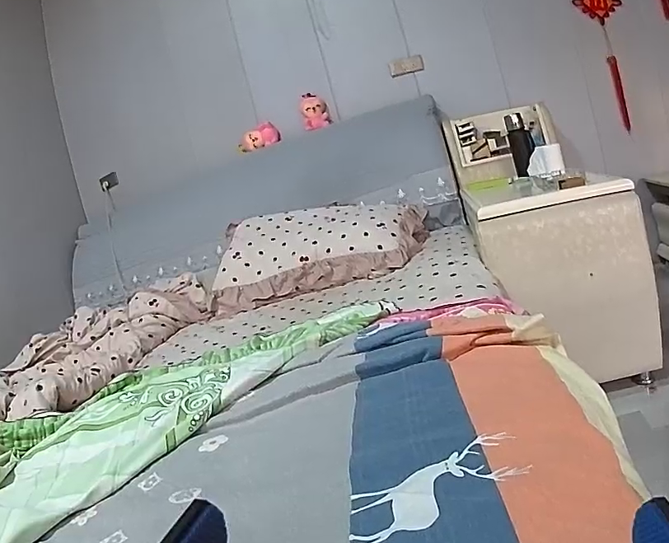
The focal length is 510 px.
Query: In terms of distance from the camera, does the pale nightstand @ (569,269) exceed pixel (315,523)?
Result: Yep.
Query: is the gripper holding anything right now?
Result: nothing that can be seen
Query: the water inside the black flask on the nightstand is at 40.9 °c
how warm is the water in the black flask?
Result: 40.9 °c
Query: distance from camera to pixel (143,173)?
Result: Measured from the camera, pixel (143,173) is 267 centimeters away.
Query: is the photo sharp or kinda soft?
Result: a bit soft and grainy
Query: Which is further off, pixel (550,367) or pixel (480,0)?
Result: Of pixel (550,367) and pixel (480,0), the one with the larger depth is pixel (480,0).
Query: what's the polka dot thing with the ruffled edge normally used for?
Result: it's a pillow, for resting your head on while you sleep.
